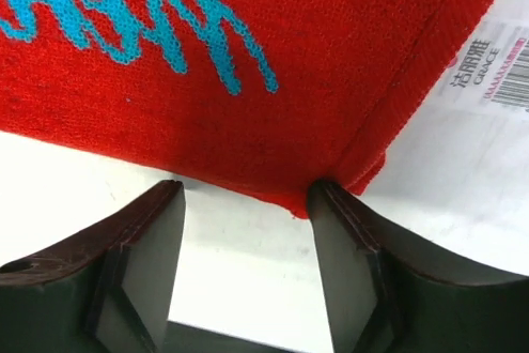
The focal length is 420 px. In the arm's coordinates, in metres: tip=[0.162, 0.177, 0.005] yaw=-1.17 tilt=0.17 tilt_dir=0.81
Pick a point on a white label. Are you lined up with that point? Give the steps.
White label: at (512, 63)
Going straight down, the gripper lands at: (239, 184)
Error right in the image: about 0.075 m
Error up in the image: about 0.052 m
Image right, in the arm's axes = (cos(yaw), sin(yaw)) = (cos(-1.17), sin(-1.17)) = (0.390, -0.921)
Image up, in the arm's axes = (-sin(yaw), cos(yaw)) = (0.921, 0.390)
Move = error right * image right + error up * image up = 0.075 * (0.390, -0.921) + 0.052 * (0.921, 0.390) = (0.077, -0.049) m
Target = tip + move = (0.162, 0.177) + (0.077, -0.049) = (0.239, 0.128) m
Distance to move = sqrt(0.077^2 + (-0.049)^2) = 0.091 m
Lined up (within 0.02 m)? 0.091 >= 0.02, so no
